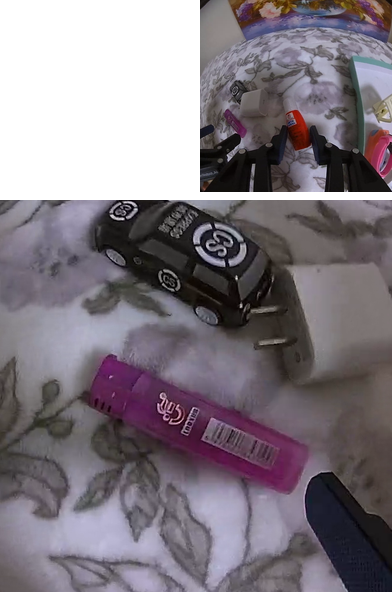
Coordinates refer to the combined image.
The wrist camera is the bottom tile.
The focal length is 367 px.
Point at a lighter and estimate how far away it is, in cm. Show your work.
Position in the image: (197, 425)
Edge pixels: (184, 452), (208, 401)
Span in the image = √((208 − 184)² + (452 − 401)²) = 56 px
Real span ≈ 1.9 cm
Depth = focal length × real span / span in the image = 367 × 1.9 / 56 = 12.5 cm
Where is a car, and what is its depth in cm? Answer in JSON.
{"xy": [186, 258], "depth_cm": 12.2}
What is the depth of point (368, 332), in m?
0.11
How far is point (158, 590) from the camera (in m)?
0.12
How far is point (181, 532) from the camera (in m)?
0.12
